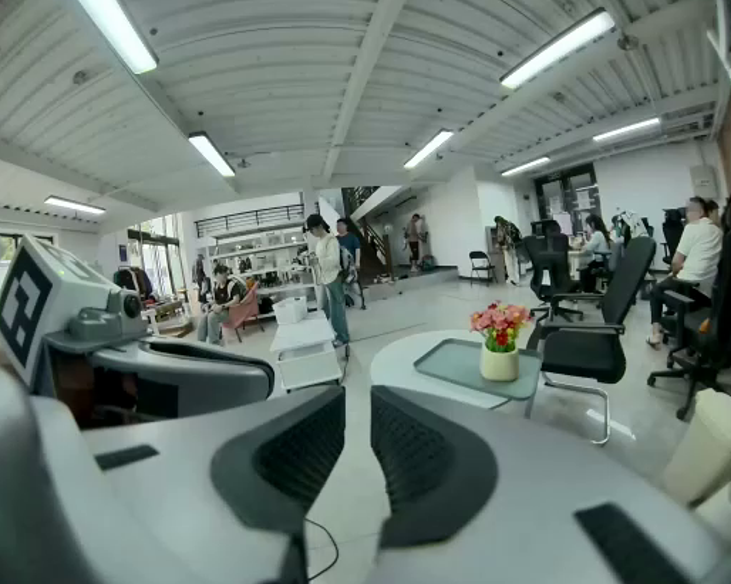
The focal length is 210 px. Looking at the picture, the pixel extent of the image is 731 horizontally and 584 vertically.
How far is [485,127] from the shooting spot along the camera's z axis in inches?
98.56

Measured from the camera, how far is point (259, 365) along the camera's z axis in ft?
0.402

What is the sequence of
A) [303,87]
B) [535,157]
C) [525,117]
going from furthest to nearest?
[535,157] → [525,117] → [303,87]

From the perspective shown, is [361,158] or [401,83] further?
[361,158]

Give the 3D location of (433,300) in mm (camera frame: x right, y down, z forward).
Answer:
(1261, 165, 3926)

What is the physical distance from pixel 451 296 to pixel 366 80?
12.048ft

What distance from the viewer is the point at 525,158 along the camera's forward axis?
3.566 m

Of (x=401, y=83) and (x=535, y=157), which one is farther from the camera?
(x=535, y=157)

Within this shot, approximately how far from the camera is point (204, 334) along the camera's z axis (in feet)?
9.066

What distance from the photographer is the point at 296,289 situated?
3929 millimetres

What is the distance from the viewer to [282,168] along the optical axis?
3295 mm

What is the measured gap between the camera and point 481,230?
174.39 inches

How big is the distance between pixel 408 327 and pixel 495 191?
4060 mm

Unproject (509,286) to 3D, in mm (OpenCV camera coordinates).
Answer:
(2922, -88, 3914)

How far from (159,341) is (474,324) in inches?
23.33

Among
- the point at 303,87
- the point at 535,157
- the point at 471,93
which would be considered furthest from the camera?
the point at 535,157

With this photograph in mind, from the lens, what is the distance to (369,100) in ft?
6.566

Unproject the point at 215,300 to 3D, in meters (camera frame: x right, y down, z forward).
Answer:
(-2.234, 0.150, 2.797)

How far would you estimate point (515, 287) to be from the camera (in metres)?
3.783

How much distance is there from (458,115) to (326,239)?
2702 millimetres

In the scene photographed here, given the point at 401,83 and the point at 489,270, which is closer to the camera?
the point at 401,83

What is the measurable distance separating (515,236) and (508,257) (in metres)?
0.459

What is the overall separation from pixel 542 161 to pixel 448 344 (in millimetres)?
4857
